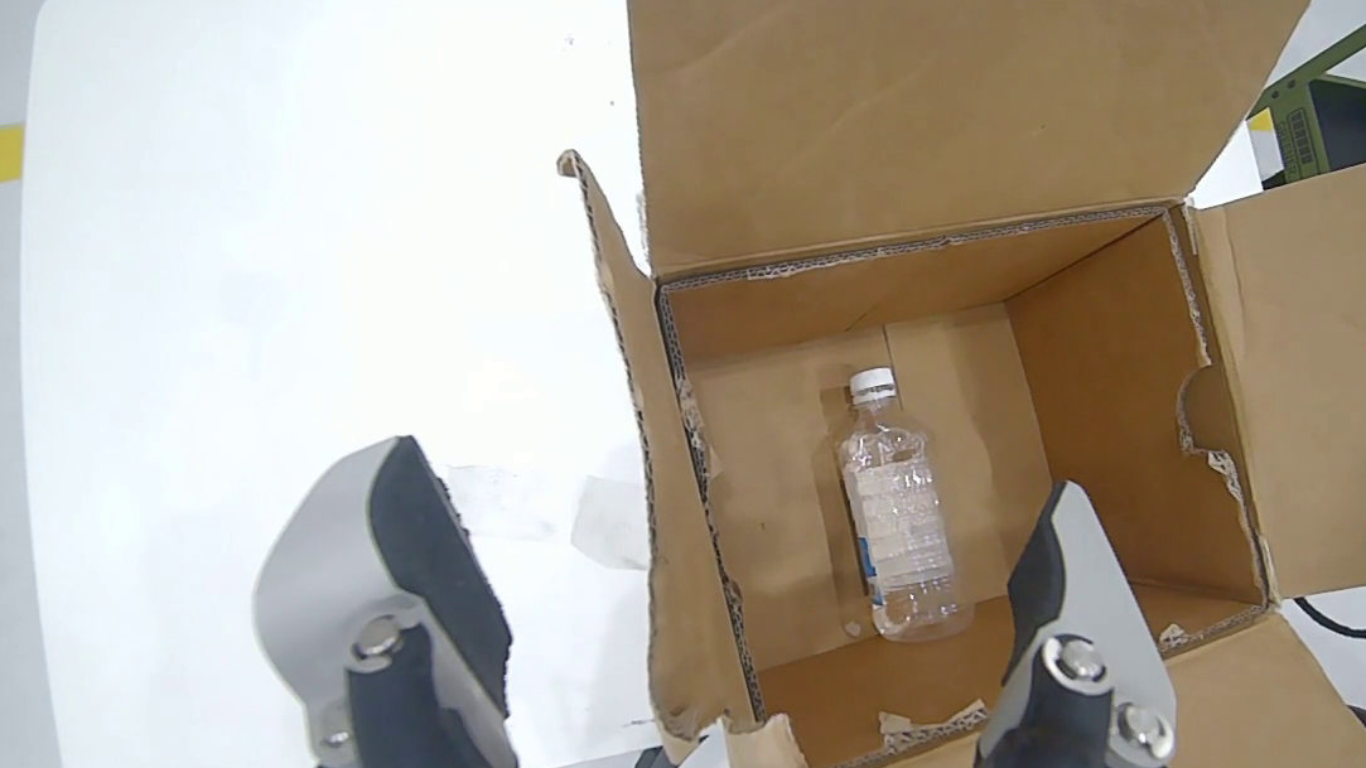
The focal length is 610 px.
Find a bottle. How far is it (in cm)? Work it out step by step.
Pixel: (902, 547)
Endpoints: (852, 515), (937, 496)
Span in the image = √((937 - 852)² + (515 - 496)²) = 87 px
Actual span ≈ 5.9 cm
Depth = focal length · actual span / span in the image = 610 · 5.9 / 87 = 41.4 cm
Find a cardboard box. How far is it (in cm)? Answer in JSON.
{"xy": [936, 163], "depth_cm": 25.8}
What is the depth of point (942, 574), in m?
0.404
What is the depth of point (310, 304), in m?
0.381
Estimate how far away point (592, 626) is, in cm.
40.3
